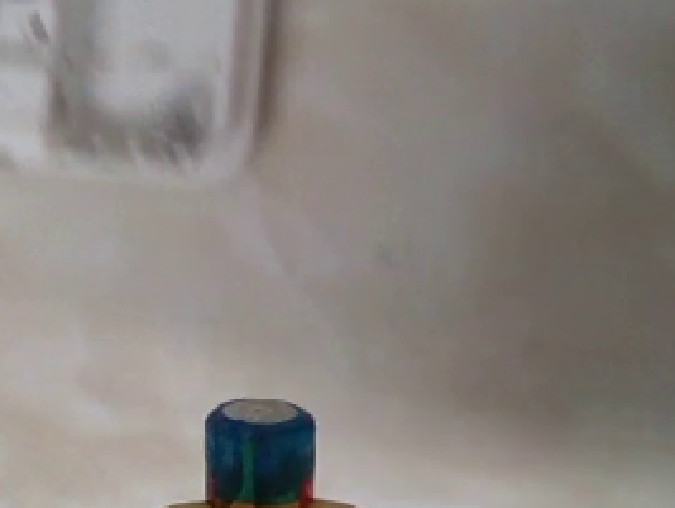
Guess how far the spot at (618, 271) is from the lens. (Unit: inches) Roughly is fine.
5 in
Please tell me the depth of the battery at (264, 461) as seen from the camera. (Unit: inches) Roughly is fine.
3 in
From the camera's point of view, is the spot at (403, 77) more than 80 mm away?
Yes
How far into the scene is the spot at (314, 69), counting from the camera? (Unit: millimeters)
136 mm
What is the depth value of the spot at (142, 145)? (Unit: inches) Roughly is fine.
5 in
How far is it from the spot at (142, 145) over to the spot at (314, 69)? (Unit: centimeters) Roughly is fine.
3 cm
